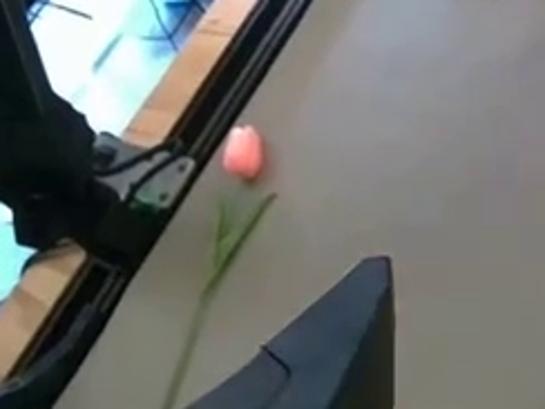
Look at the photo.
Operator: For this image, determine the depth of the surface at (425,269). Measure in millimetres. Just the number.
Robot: 482
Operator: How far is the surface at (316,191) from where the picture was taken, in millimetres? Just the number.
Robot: 586
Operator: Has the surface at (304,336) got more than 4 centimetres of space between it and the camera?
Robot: Yep.
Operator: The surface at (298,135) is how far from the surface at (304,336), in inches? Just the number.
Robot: 22.1
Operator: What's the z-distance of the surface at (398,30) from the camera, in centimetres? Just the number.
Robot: 62.5
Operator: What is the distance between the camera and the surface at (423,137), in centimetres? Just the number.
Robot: 54.2
